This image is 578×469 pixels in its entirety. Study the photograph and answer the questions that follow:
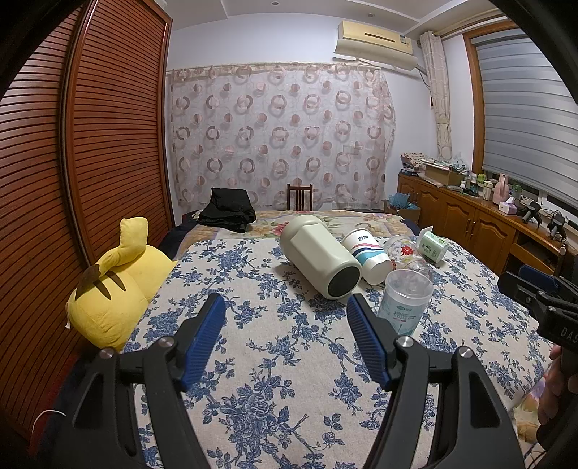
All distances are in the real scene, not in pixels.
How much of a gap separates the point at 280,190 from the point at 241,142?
59.7cm

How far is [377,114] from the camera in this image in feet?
5.957

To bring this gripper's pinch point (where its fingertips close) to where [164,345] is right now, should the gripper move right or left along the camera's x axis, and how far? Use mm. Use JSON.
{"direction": "left", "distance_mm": 46}

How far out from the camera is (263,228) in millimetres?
1250

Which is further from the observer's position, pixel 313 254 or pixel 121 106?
pixel 121 106

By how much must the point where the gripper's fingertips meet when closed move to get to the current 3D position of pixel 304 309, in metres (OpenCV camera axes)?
(0.023, 0.060, 0.159)

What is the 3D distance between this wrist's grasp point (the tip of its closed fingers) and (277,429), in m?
0.129

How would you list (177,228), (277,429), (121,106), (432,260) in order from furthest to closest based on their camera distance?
(177,228)
(121,106)
(432,260)
(277,429)

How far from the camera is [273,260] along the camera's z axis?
41.2cm

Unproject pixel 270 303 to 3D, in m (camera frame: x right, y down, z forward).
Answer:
(-0.025, 0.089, 0.301)

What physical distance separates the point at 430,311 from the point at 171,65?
2.631m

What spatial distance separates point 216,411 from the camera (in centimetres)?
15.1

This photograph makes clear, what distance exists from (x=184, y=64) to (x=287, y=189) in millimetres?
1731

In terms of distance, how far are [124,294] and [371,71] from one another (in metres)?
2.507

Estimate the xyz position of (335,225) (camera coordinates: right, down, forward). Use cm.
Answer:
(28.4, -8.4, 129.6)

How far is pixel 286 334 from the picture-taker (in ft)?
0.817

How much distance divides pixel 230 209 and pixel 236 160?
947mm

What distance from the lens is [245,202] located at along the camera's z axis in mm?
1271

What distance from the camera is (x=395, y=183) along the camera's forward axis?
6.996ft

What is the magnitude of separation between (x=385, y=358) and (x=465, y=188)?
2.002 meters

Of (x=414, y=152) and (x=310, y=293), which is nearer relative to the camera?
(x=310, y=293)

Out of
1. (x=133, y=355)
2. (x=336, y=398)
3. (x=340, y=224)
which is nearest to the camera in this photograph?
(x=133, y=355)

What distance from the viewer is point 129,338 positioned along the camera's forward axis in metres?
0.210

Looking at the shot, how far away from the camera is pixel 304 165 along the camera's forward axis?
2.024m

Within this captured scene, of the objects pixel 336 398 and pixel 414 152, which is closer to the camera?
pixel 336 398

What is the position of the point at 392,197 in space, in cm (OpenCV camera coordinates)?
(98.9, -39.7, 191.1)

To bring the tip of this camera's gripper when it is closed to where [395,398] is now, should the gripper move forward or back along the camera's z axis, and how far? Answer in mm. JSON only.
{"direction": "back", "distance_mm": 83}
